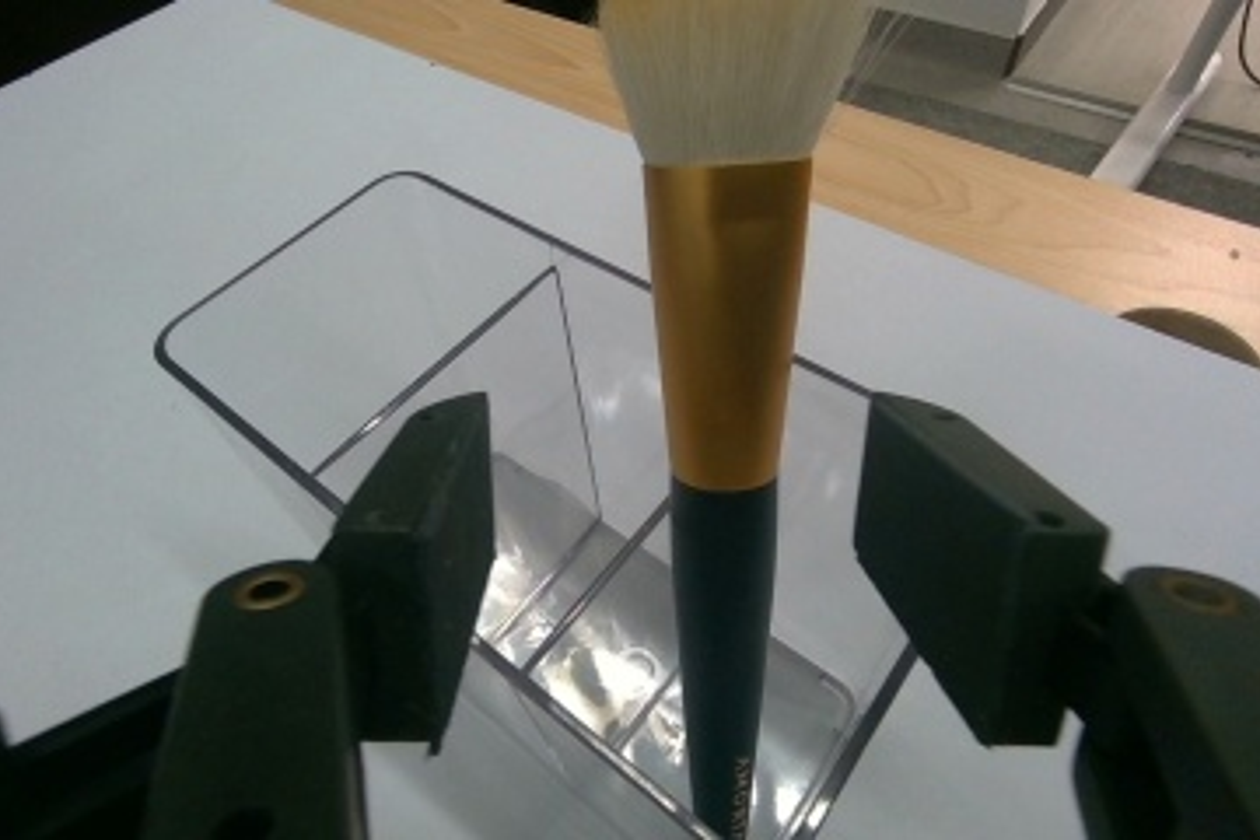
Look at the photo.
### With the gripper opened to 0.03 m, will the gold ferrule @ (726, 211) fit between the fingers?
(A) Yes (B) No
A

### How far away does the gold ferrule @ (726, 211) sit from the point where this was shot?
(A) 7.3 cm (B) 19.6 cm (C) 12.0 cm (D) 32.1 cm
A

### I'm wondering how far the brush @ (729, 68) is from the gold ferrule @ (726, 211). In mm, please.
13 mm

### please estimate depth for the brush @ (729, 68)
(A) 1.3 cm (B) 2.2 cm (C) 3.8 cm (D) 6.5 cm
D

